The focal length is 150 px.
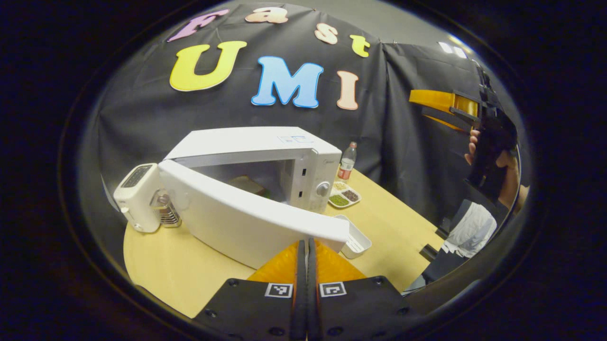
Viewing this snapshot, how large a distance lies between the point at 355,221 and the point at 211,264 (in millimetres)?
504

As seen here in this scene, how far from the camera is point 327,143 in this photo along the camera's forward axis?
0.427 m

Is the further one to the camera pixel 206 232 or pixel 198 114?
pixel 198 114

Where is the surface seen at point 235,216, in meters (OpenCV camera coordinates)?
(-0.078, 0.056, 0.156)

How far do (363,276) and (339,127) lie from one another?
93.7cm

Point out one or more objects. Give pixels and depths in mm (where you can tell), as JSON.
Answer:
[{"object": "food", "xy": [246, 183], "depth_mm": 486}, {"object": "divided dish", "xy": [344, 195], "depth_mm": 641}, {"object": "worktop", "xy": [180, 274]}, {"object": "door", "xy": [246, 219], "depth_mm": 153}, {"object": "bottle", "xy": [347, 162], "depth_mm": 671}, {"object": "microwave", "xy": [265, 147], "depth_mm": 336}]

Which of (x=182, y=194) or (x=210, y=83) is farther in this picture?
(x=210, y=83)

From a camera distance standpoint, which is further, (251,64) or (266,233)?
(251,64)

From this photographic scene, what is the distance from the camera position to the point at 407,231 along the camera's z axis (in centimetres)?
46.4

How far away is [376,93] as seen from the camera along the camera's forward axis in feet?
2.838

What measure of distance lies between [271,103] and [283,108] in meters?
0.068

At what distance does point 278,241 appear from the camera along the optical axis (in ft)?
0.522

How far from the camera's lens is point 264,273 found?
0.080 meters

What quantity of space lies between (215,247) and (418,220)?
2.580ft

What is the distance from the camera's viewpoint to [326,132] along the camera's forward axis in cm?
86.8

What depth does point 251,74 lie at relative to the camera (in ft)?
1.675

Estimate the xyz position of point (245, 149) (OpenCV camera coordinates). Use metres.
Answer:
(-0.126, -0.061, 0.308)

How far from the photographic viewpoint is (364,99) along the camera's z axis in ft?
2.841
